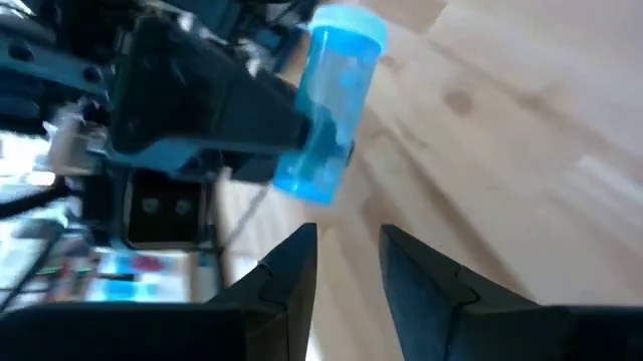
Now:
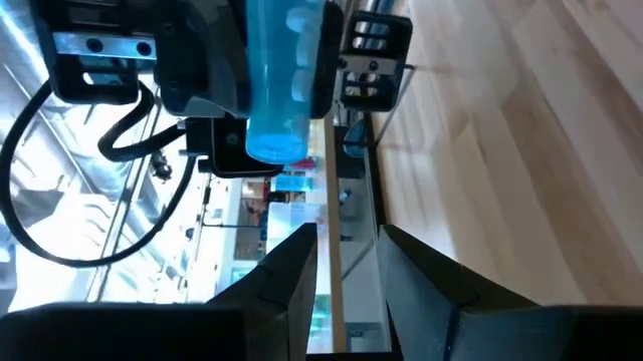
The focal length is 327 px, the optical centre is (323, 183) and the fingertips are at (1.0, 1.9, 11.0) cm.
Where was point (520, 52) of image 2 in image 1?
[372, 170]
